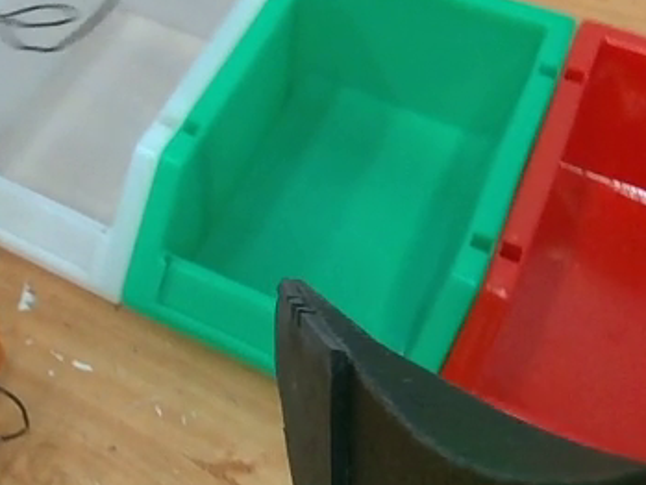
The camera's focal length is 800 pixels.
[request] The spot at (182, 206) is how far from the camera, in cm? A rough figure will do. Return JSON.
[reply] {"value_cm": 31}
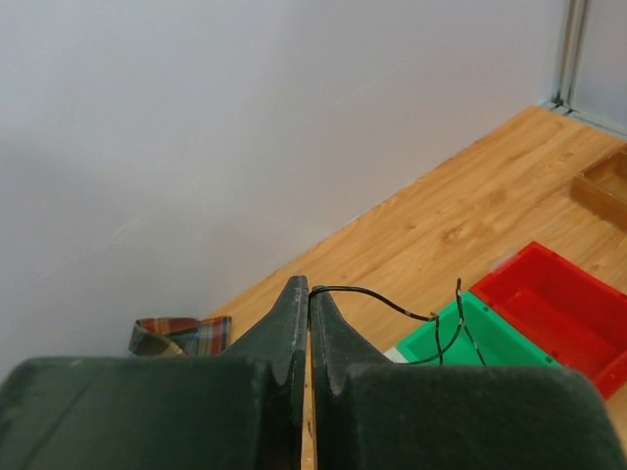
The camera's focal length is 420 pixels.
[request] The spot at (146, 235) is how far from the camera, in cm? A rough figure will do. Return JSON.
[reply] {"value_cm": 59}
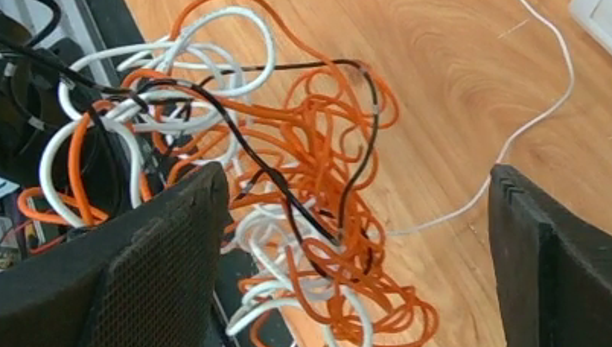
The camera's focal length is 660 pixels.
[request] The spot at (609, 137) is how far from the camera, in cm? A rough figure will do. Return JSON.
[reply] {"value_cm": 34}
